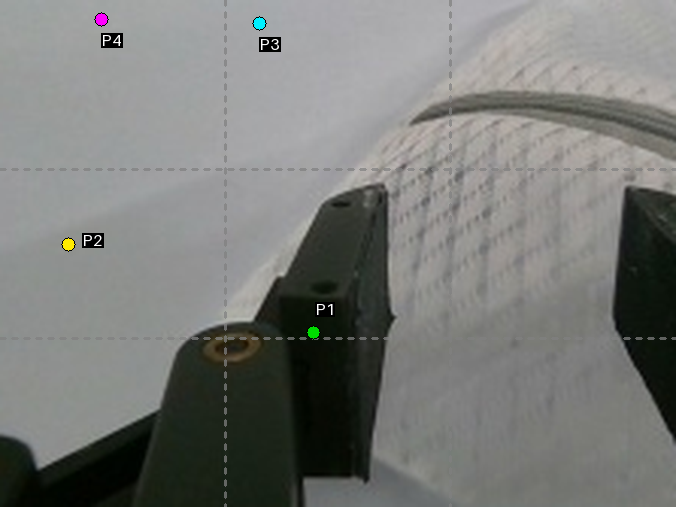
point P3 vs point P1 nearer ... point P1
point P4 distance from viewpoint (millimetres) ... 163
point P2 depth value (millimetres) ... 143
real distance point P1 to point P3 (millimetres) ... 119
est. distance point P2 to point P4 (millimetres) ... 57
